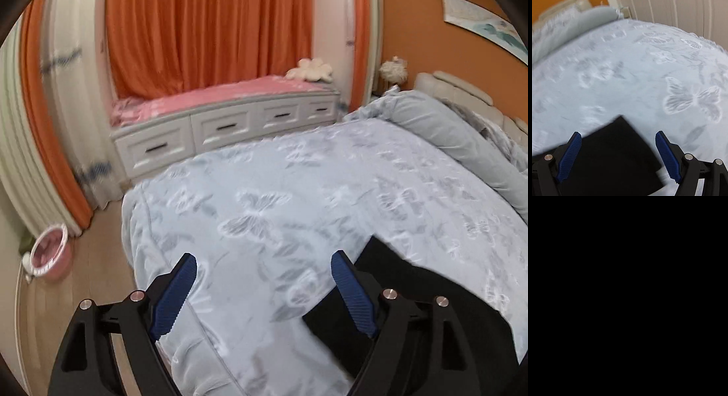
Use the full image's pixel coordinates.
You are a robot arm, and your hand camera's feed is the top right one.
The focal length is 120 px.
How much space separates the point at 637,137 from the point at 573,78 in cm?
27.8

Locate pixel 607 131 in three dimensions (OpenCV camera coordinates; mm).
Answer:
(-39, 59, 197)

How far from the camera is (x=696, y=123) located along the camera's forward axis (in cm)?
17.3

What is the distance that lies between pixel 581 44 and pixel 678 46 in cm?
48.4

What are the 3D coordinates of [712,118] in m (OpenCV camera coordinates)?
(0.149, 0.034, 0.170)

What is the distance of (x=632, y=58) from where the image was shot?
32.9cm

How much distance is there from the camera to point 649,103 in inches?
8.63

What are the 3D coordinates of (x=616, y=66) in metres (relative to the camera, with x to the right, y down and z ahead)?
(-0.036, -0.090, 0.320)

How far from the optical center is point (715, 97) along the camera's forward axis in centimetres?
19.2

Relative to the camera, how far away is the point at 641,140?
0.580 ft

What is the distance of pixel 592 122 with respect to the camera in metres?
0.22

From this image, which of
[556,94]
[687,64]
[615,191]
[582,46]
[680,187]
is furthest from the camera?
[582,46]

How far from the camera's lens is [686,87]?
0.22m

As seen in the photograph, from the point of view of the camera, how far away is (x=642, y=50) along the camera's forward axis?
0.35 metres

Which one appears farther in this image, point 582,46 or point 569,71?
point 582,46

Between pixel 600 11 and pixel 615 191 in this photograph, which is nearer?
pixel 615 191

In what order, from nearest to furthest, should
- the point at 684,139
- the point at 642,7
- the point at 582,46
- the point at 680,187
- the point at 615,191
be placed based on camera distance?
1. the point at 680,187
2. the point at 615,191
3. the point at 684,139
4. the point at 582,46
5. the point at 642,7

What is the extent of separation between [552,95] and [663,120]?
329 millimetres

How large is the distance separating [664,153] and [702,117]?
13.2cm

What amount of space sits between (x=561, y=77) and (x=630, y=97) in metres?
0.28

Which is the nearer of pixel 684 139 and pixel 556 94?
pixel 684 139

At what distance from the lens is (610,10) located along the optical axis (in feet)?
2.21

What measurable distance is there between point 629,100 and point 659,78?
0.287 ft
